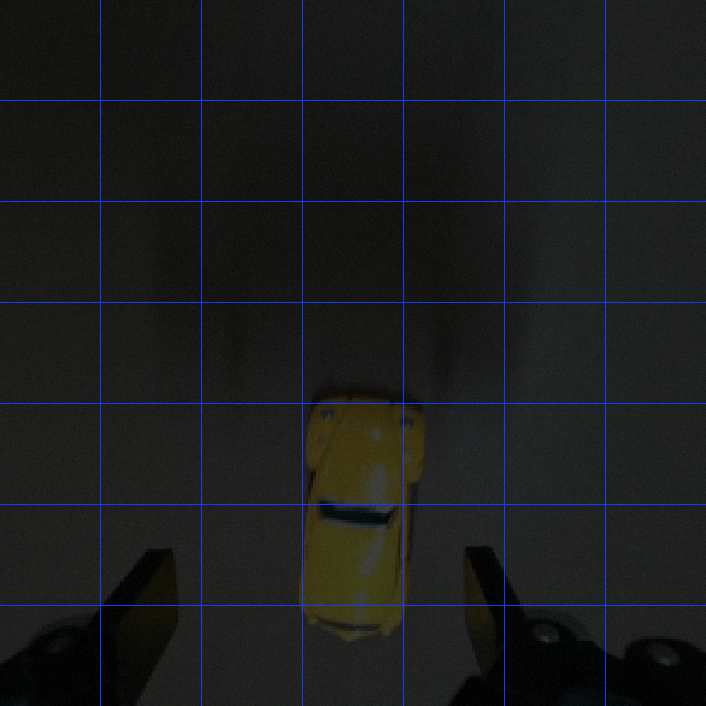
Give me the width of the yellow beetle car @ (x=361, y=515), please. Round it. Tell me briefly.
Best guess: 4 cm.
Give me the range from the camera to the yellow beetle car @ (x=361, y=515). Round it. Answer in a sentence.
It's roughly 20 cm from the lens.
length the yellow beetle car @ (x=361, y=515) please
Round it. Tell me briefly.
Roughly 10 cm at its longest.
